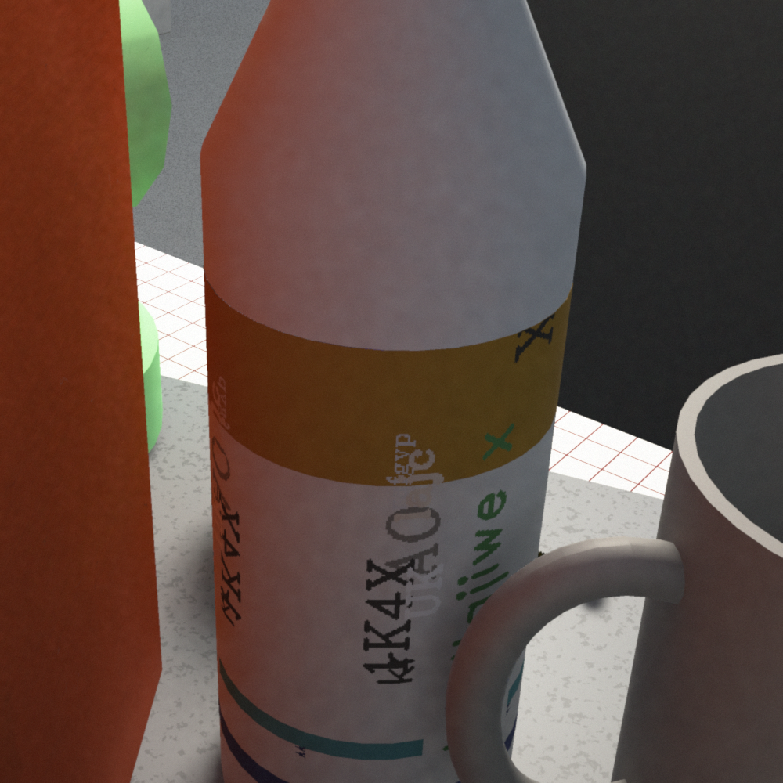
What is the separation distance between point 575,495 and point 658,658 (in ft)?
0.50

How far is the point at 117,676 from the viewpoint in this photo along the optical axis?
252 mm

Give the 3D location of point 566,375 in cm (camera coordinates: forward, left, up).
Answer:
(75.8, -10.5, 1.0)

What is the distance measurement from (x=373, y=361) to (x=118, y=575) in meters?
0.08

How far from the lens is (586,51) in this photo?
0.67 metres

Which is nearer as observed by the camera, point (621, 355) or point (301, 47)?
point (301, 47)

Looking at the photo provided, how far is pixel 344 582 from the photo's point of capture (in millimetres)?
217

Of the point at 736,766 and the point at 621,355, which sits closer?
the point at 736,766

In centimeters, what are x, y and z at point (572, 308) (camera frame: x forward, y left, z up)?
(73.7, -10.6, 4.8)

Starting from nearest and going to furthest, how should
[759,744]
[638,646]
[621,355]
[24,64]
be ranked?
[24,64] → [759,744] → [638,646] → [621,355]

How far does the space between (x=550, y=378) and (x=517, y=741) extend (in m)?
0.11

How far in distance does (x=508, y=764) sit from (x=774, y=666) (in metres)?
0.06

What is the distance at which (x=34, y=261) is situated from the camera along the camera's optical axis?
181 mm

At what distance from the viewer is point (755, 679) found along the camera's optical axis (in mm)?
196

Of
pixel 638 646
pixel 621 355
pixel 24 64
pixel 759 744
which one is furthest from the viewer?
pixel 621 355

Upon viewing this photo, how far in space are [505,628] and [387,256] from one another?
0.07 metres

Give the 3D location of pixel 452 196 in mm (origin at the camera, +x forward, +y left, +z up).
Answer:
(184, -9, 28)

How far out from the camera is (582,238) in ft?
2.34

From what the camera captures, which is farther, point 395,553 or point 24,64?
point 395,553

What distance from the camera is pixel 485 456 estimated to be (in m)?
0.21

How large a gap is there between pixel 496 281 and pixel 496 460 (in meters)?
0.03

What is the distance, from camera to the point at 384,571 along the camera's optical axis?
21.5 centimetres

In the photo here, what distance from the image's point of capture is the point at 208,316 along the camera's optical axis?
0.705 ft
